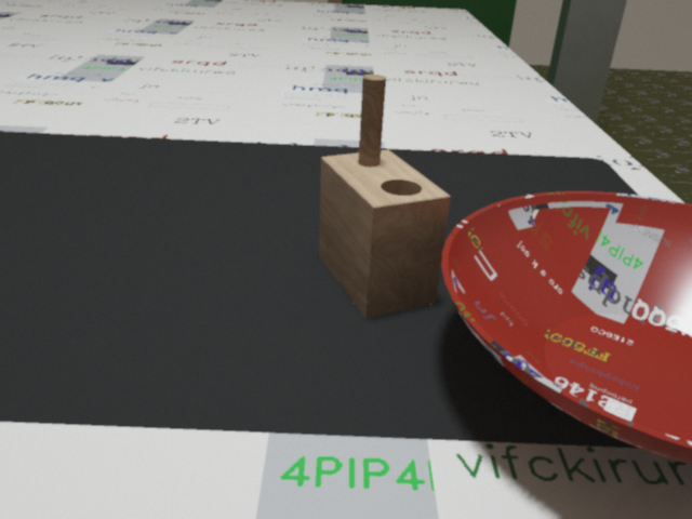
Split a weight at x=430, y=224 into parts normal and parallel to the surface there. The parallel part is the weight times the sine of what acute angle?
90°.
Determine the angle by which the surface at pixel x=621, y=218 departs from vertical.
40°.
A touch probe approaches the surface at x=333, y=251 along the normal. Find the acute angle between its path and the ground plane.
0°.
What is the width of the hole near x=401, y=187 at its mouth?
1.9 centimeters.
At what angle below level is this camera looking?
30°.
